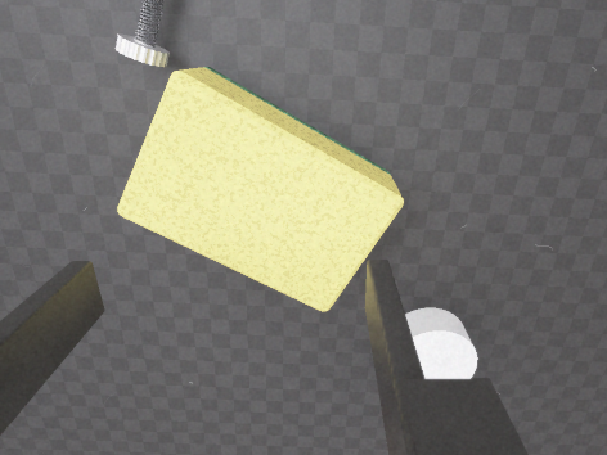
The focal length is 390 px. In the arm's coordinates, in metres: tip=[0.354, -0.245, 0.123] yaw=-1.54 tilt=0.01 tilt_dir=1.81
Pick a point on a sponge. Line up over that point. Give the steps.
Sponge: at (257, 189)
Where the gripper would land: (255, 229)
Error right in the image: about 0.002 m
Error up in the image: about 0.017 m
Image right, in the arm's axes = (cos(yaw), sin(yaw)) = (cos(-1.54), sin(-1.54)) = (0.031, -1.000)
Image up, in the arm's axes = (-sin(yaw), cos(yaw)) = (1.000, 0.031)
Move = error right * image right + error up * image up = 0.002 * (0.031, -1.000) + 0.017 * (1.000, 0.031) = (0.017, -0.001) m
New position = tip + move = (0.354, -0.245) + (0.017, -0.001) = (0.371, -0.246) m
Length of the move = sqrt(0.017^2 + (-0.001)^2) = 0.017 m
Lined up to begin with (within 0.02 m)? 0.017 < 0.02, so yes
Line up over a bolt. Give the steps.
Bolt: at (148, 23)
Where the gripper would land: (255, 229)
Error right in the image: about -0.041 m
Error up in the image: about 0.075 m
Image right, in the arm's axes = (cos(yaw), sin(yaw)) = (cos(-1.54), sin(-1.54)) = (0.031, -1.000)
Image up, in the arm's axes = (-sin(yaw), cos(yaw)) = (1.000, 0.031)
Move = error right * image right + error up * image up = -0.041 * (0.031, -1.000) + 0.075 * (1.000, 0.031) = (0.074, 0.043) m
New position = tip + move = (0.354, -0.245) + (0.074, 0.043) = (0.428, -0.202) m
Length of the move = sqrt(0.074^2 + 0.043^2) = 0.086 m
Lined up to begin with (within 0.02 m)? 0.086 >= 0.02, so no
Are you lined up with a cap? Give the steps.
Cap: at (441, 343)
Where the gripper would land: (255, 229)
Error right in the image: about 0.088 m
Error up in the image: about -0.076 m
Image right, in the arm's axes = (cos(yaw), sin(yaw)) = (cos(-1.54), sin(-1.54)) = (0.031, -1.000)
Image up, in the arm's axes = (-sin(yaw), cos(yaw)) = (1.000, 0.031)
Move = error right * image right + error up * image up = 0.088 * (0.031, -1.000) + (-0.076) * (1.000, 0.031) = (-0.073, -0.090) m
New position = tip + move = (0.354, -0.245) + (-0.073, -0.090) = (0.281, -0.335) m
Length of the move = sqrt((-0.073)^2 + (-0.090)^2) = 0.116 m
Lined up (within 0.02 m)? 0.116 >= 0.02, so no
